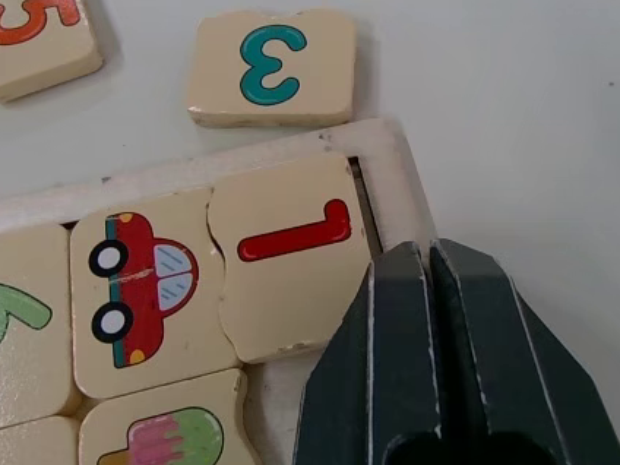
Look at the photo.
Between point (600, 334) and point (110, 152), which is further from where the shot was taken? point (110, 152)
